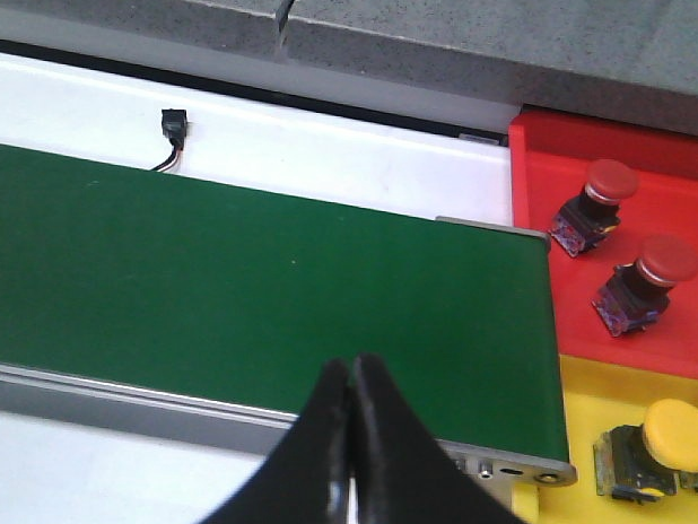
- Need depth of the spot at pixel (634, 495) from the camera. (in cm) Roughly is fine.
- About 33 centimetres
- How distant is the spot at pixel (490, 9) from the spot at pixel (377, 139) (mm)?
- About 152 millimetres
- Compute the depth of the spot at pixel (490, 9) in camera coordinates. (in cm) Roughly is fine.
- About 50 centimetres
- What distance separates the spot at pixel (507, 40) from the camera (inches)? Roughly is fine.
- About 19 inches
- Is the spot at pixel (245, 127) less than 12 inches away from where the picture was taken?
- No
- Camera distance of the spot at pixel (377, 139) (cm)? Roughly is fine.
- About 52 centimetres
